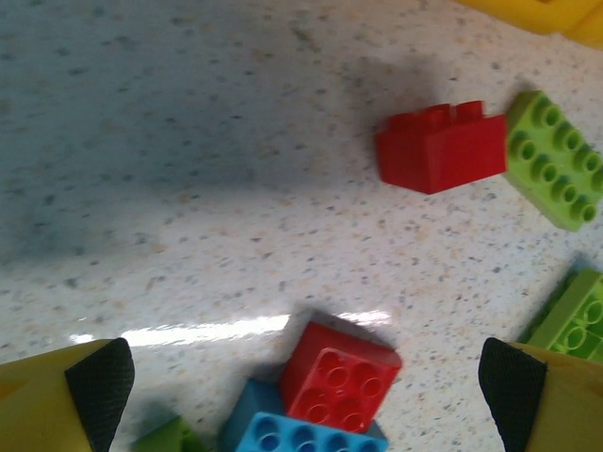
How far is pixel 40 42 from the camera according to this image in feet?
0.343

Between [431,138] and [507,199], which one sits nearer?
[431,138]

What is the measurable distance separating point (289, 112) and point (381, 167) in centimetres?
4.1

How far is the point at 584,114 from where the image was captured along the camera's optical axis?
165mm

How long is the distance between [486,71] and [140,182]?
139 millimetres

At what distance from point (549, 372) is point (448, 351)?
0.372ft

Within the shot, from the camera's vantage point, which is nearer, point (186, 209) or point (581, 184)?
point (186, 209)

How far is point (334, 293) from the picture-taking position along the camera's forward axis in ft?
0.497

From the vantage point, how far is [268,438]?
0.138 m

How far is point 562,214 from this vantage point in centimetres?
16.3

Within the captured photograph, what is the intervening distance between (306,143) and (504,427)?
10.1 centimetres

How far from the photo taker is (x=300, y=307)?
0.148m

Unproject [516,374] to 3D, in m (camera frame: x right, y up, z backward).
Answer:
(0.046, -0.032, -0.078)

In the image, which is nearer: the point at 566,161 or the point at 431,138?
the point at 431,138

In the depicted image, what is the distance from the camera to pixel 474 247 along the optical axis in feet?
0.544

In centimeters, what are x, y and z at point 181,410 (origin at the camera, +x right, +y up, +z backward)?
(-4.8, -7.3, -14.5)

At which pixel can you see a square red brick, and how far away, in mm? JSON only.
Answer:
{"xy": [337, 377], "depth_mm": 137}

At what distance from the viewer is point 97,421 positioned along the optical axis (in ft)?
0.260

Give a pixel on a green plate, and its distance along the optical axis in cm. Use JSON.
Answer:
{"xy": [554, 160], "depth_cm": 15.4}
